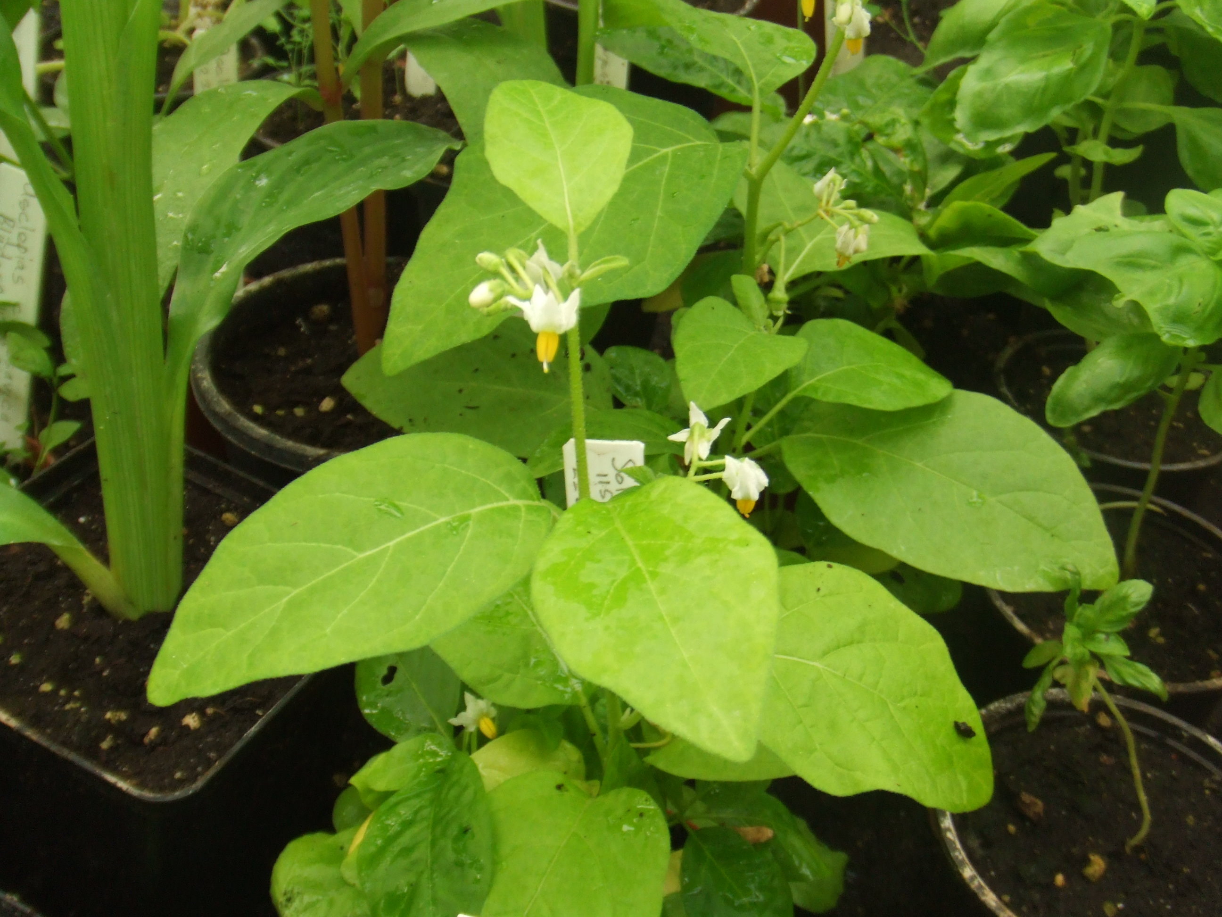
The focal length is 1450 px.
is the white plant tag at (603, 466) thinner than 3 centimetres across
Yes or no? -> Yes.
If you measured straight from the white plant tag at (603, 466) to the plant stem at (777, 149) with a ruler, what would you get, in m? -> Roughly 0.101 metres in a straight line.
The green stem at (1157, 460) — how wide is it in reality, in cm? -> I'd put it at 0.3 centimetres.
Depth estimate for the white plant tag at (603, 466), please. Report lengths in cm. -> Around 36.7 centimetres.
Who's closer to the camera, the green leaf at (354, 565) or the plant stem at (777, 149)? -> the green leaf
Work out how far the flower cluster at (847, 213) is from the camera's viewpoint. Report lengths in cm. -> Roughly 39.3 centimetres.
